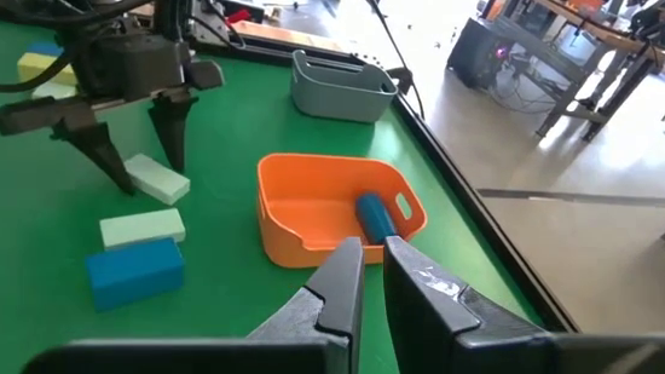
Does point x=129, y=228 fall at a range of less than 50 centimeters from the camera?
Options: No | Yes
Yes
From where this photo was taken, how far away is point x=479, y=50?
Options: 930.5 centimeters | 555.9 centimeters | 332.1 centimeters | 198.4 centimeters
332.1 centimeters
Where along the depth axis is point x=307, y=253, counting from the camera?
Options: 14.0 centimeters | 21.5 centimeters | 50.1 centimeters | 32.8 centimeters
32.8 centimeters
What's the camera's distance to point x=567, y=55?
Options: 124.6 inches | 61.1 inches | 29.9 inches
124.6 inches
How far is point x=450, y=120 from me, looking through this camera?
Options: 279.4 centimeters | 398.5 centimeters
279.4 centimeters
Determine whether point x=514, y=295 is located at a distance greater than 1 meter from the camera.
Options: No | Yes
No
